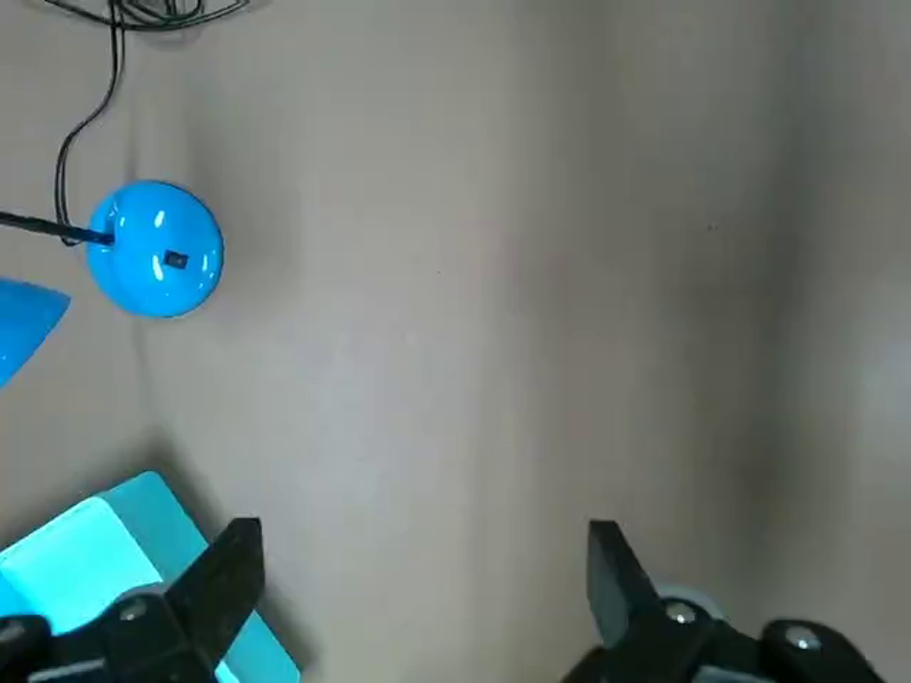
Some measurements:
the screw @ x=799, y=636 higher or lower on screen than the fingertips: lower
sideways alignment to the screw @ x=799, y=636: 6.5 cm to the right
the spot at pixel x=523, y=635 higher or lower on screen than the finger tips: lower
